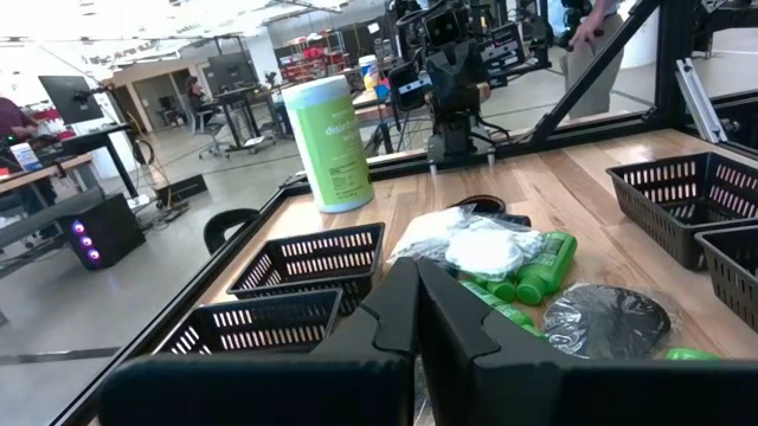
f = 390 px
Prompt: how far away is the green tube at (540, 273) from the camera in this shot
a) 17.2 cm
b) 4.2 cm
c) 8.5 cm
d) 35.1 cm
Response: d) 35.1 cm

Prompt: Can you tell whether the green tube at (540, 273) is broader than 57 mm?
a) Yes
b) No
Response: b) No

